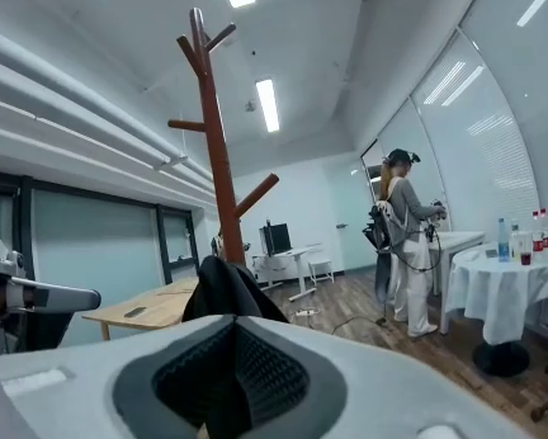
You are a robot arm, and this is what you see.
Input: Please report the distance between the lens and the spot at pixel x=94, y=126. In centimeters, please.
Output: Approx. 89.3 centimeters.
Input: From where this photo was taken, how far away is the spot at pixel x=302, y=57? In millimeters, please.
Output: Approx. 2471 millimeters.
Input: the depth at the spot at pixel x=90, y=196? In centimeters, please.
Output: Approx. 135.5 centimeters.
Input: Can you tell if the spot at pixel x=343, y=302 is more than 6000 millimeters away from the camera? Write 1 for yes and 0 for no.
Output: 0
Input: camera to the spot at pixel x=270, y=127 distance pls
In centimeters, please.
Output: Approx. 318.7 centimeters.
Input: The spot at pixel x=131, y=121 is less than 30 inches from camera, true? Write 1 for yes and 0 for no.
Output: 0
